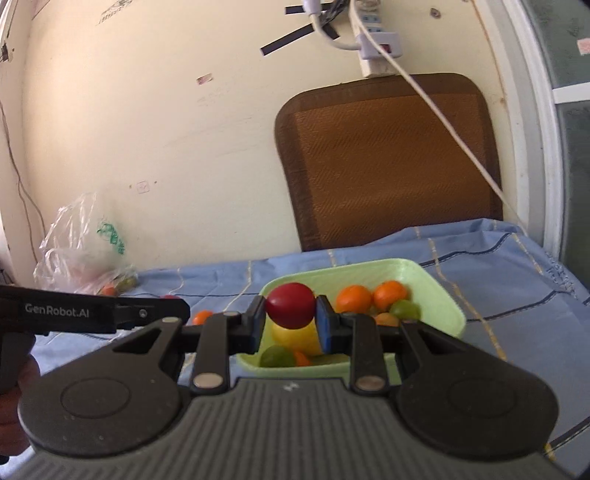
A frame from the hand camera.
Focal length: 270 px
| the surface at x=161, y=452 range from camera | 3.2 cm |
| foreground pick, the surface at x=513, y=328 vs the surface at x=486, y=252 | The surface at x=513, y=328 |
| nearer the camera, the surface at x=453, y=274 or the surface at x=291, y=54 | The surface at x=453, y=274 |
| distance camera to the surface at x=471, y=223 | 40.6 cm |
| camera-to-surface at x=479, y=141 distance | 37.3 cm |
| est. distance the surface at x=479, y=141 to the surface at x=453, y=274 | 24.6 cm |
